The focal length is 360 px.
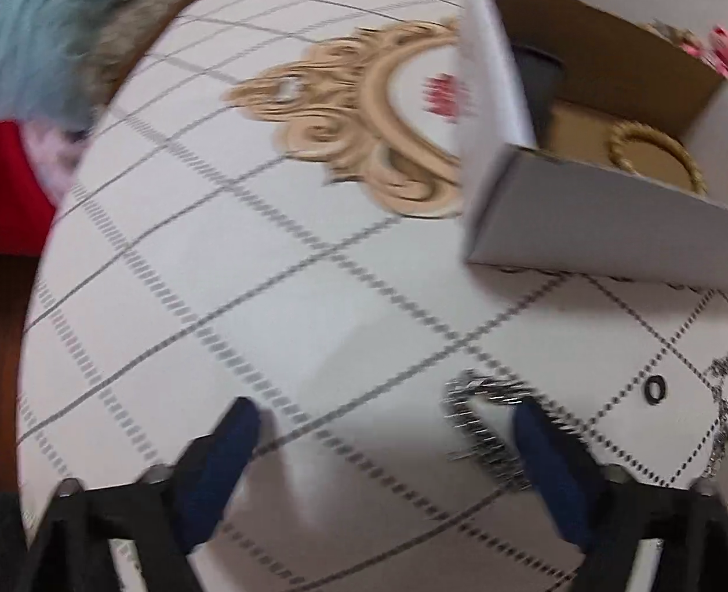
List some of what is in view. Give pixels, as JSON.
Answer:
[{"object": "chunky silver chain", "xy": [477, 424]}]

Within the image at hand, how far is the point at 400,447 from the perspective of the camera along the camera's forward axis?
118 millimetres

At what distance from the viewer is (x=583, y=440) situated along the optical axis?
0.11 metres

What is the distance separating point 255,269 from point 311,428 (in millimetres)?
67

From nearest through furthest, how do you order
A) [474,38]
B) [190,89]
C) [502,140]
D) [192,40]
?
[502,140] < [474,38] < [190,89] < [192,40]

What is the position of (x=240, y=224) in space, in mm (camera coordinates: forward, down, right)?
(149, -31, -55)

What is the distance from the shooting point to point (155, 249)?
0.15 meters

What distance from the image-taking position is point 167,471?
0.07 metres

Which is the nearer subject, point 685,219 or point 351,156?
point 685,219

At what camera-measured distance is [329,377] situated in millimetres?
127

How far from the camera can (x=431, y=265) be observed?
0.453ft

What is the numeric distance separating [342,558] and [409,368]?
0.256 ft

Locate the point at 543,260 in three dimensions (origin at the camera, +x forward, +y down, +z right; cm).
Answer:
(12.6, -1.4, 7.0)

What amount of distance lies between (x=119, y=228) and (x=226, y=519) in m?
0.15

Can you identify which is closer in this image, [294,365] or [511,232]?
[511,232]

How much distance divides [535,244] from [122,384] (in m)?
0.18

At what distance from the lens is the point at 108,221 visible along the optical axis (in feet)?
0.51

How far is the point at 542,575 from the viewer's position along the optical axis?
0.315 ft
